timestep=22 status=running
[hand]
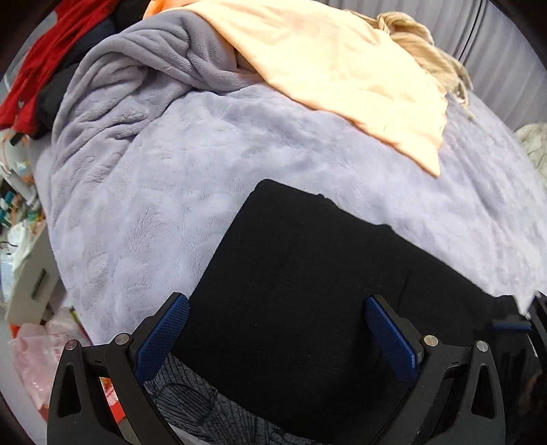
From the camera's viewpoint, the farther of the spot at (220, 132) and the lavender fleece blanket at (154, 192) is the spot at (220, 132).
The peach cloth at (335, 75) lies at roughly twenty-five centimetres from the camera.
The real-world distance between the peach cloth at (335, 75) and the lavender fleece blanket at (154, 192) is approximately thirty-one centimetres.
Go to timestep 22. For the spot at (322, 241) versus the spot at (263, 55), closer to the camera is the spot at (322, 241).
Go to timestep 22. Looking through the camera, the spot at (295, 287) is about eleven centimetres away.
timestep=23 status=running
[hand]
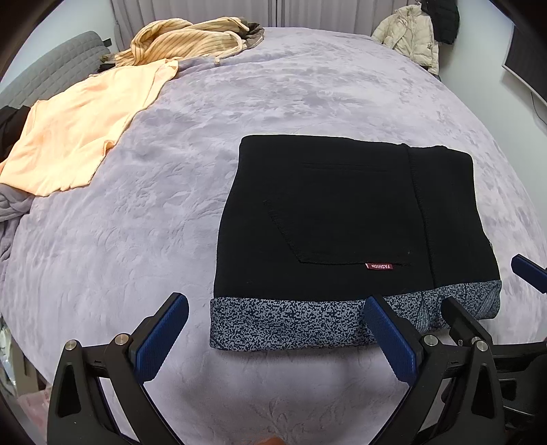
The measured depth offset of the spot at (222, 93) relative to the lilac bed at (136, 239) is fourteen centimetres.
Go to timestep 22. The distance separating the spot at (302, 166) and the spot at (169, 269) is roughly fourteen centimetres.
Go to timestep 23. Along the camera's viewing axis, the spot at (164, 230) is twenty-one centimetres out.
